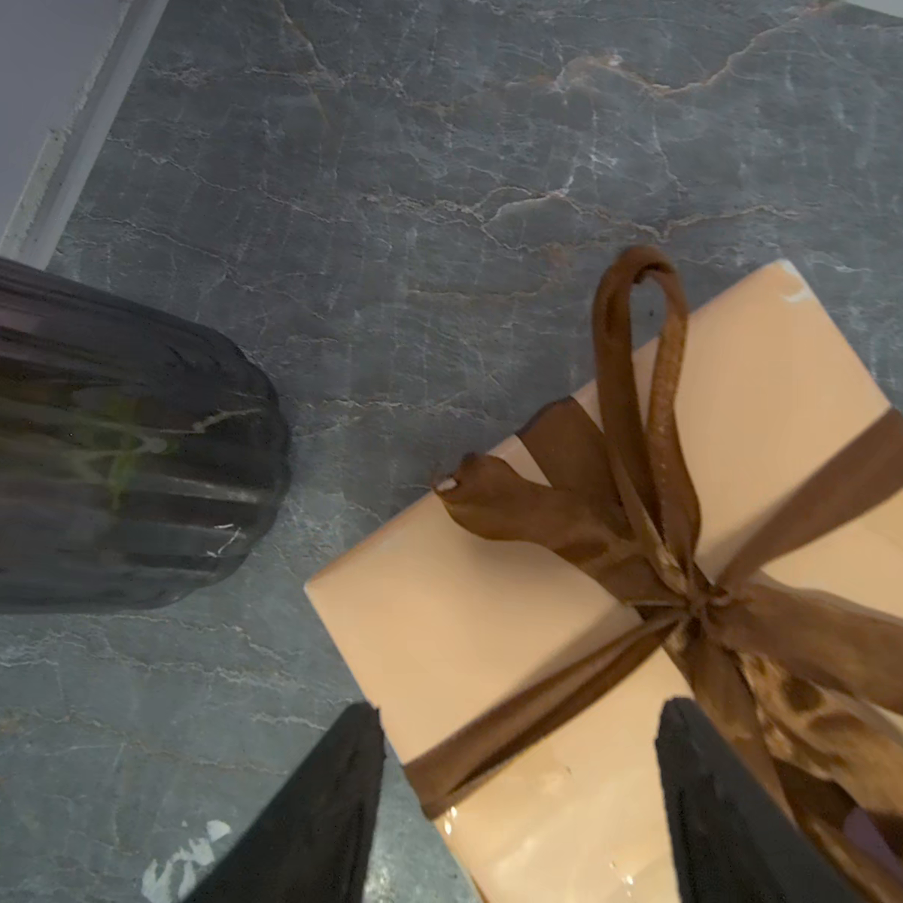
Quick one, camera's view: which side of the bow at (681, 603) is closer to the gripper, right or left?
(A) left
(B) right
(A)
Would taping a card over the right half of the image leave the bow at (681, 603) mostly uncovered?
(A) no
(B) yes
(A)
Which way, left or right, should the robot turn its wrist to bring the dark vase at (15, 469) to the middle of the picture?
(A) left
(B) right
(A)
